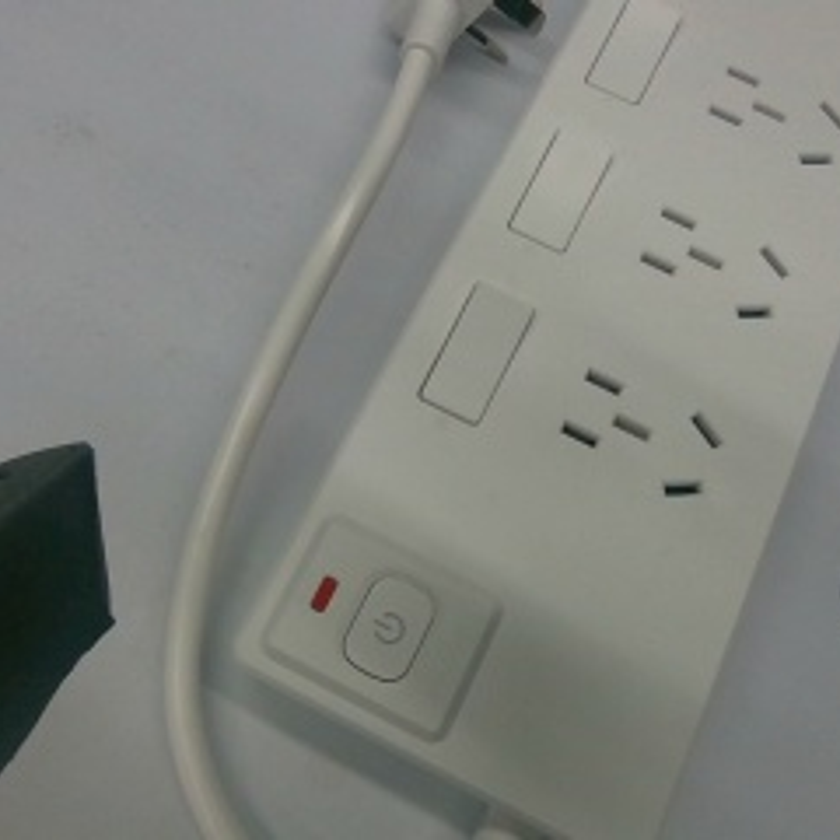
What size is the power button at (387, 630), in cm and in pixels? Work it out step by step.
Physical span ≈ 1.8 cm
Edges: (366, 674), (411, 583)
Span in pixels = √((411 - 366)² + (674 - 583)²) = 102 px
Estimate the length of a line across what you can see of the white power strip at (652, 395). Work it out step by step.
Physical span ≈ 8.4 cm
Edges: (419, 305), (797, 452)
Span in pixels = √((797 - 419)² + (452 - 305)²) = 406 px
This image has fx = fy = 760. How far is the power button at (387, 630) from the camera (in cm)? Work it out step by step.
Depth = focal length × physical span / span in pixels = 760 × 1.8 / 102 = 13.4 cm
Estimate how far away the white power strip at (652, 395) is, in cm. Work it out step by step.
Depth = focal length × physical span / span in pixels = 760 × 8.4 / 406 = 15.7 cm
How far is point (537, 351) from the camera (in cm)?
15.9
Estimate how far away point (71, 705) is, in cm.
15.9
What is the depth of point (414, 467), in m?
0.151
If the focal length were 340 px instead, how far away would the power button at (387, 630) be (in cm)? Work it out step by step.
Depth = focal length × physical span / span in pixels = 340 × 1.8 / 102 = 6.0 cm
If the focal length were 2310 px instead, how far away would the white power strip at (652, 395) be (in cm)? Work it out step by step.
Depth = focal length × physical span / span in pixels = 2310 × 8.4 / 406 = 47.8 cm
